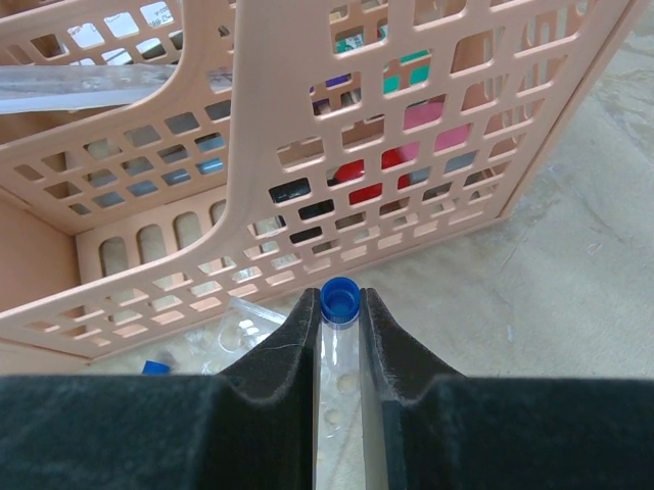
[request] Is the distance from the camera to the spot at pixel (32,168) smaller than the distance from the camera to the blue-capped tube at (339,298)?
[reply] no
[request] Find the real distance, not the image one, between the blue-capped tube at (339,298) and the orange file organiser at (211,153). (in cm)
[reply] 14.9 centimetres
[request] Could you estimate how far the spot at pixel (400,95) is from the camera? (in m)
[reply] 0.129 metres
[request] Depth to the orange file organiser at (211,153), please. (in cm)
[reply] 25.1 centimetres
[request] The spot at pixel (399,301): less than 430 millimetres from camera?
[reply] yes
